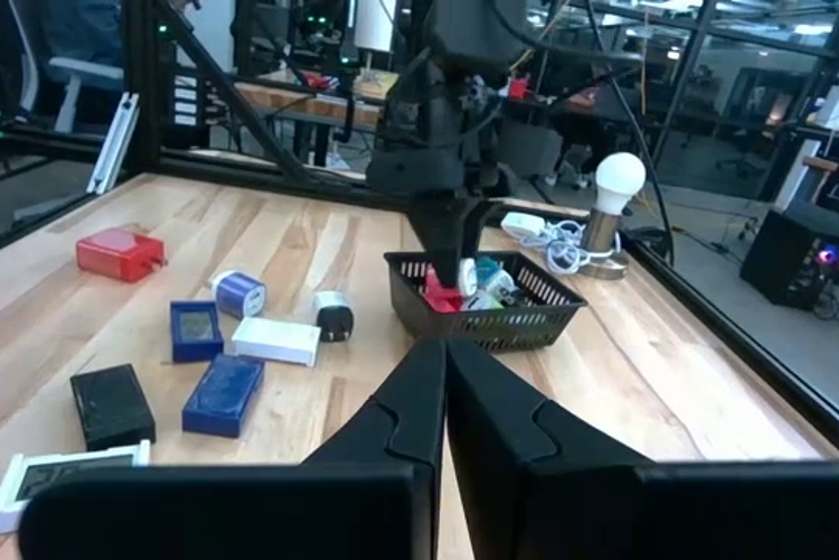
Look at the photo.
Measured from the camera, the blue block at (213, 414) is 29.9 centimeters away.
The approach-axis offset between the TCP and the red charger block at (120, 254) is 32.2 centimeters.
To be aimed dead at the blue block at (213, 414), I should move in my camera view down.
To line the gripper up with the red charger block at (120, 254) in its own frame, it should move 26.1 centimeters to the left and 7.6 centimeters down.
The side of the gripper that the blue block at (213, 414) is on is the left.
